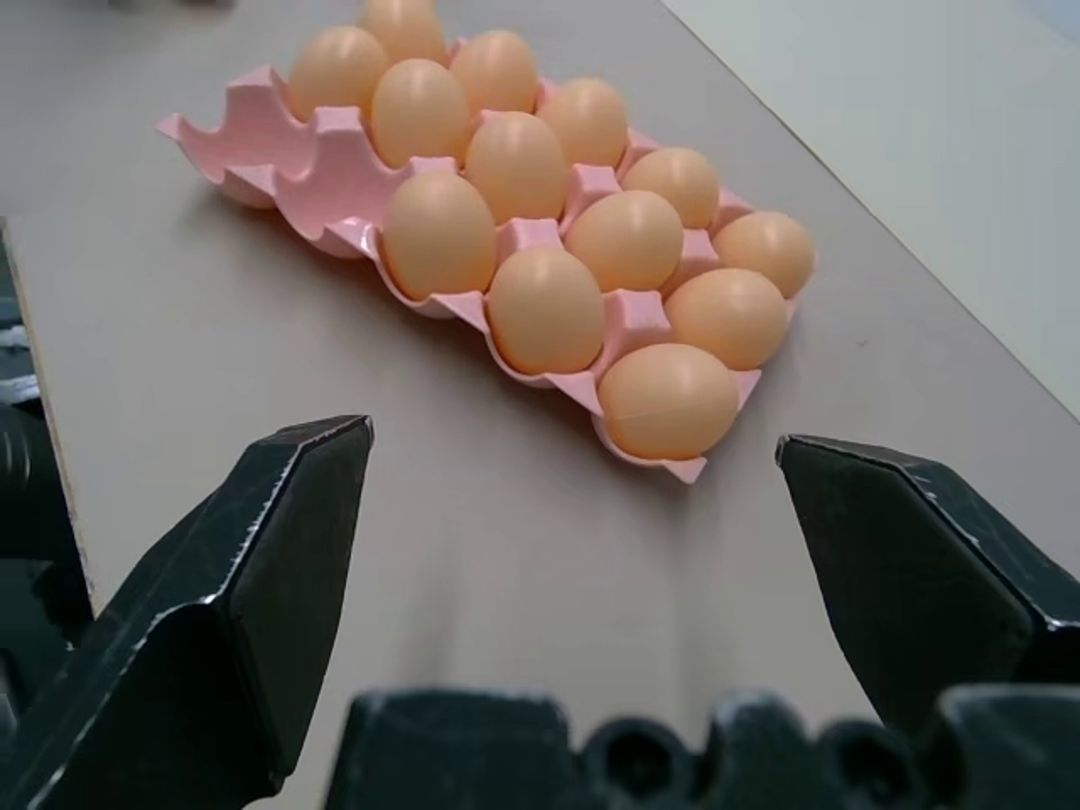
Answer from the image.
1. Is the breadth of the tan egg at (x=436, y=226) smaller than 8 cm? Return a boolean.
True
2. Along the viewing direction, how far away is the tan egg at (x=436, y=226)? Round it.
Its depth is about 9 in.
